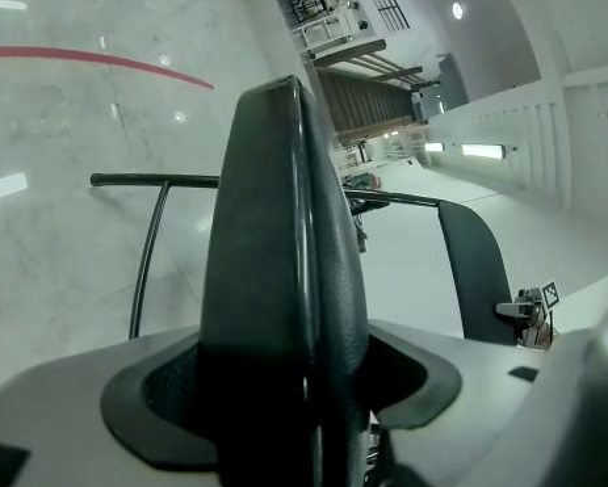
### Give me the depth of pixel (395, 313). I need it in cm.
121.8 centimetres

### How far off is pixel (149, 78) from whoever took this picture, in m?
0.367 metres

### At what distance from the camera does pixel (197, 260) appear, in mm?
525 millimetres

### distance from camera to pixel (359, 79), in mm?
3472 millimetres

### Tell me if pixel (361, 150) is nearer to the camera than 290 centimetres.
No

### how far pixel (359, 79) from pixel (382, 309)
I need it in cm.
460.8 centimetres

